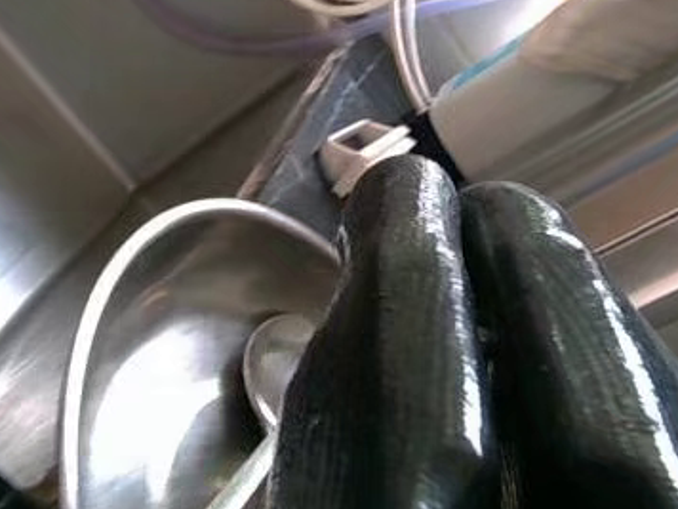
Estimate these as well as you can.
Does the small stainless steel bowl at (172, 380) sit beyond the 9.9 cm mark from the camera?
yes
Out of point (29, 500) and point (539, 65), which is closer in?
point (29, 500)
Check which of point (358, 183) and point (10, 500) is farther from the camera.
point (10, 500)
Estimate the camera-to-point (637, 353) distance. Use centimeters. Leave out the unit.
6.3
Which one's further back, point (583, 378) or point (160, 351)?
point (160, 351)
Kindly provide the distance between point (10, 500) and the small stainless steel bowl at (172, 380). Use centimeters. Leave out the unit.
5.6
